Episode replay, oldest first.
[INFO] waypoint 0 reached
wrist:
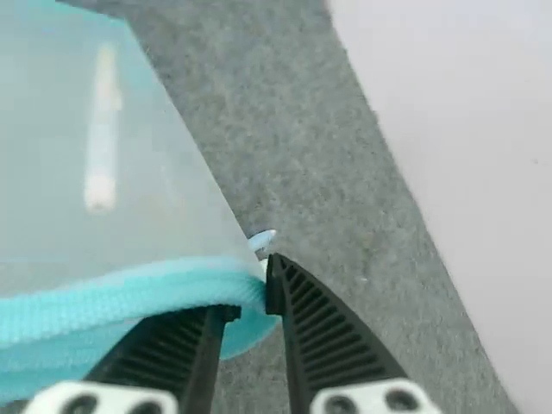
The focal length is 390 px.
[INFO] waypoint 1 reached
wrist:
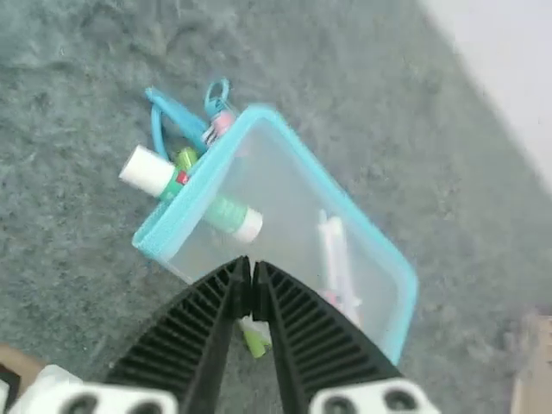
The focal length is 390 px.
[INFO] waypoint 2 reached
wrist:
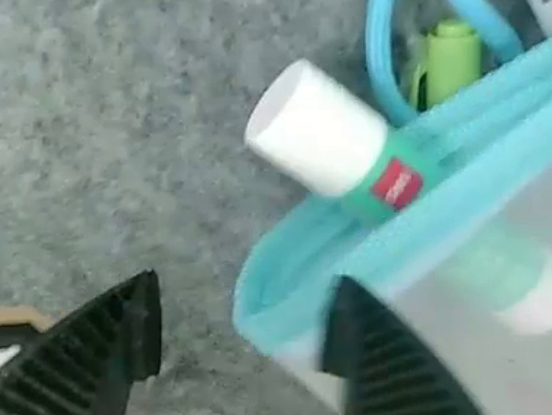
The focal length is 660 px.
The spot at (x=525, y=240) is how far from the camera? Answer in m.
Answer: 0.180
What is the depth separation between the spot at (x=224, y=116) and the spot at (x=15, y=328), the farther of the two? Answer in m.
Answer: 0.028
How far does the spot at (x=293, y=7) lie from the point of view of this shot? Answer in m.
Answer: 0.149
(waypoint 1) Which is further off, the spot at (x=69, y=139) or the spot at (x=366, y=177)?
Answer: spot at (x=366, y=177)
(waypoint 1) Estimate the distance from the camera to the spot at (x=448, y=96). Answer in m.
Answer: 0.425
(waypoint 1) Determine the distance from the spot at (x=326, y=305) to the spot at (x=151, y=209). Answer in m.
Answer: 0.151
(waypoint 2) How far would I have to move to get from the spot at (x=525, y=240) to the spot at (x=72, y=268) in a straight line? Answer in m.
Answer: 0.121
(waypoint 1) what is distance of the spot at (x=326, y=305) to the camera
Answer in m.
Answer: 0.108
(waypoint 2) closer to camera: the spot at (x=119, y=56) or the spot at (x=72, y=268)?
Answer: spot at (x=119, y=56)
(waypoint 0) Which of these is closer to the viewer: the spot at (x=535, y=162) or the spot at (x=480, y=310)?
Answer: spot at (x=535, y=162)
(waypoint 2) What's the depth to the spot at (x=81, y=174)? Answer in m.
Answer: 0.166
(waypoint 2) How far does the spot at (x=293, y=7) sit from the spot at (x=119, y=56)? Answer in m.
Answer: 0.042
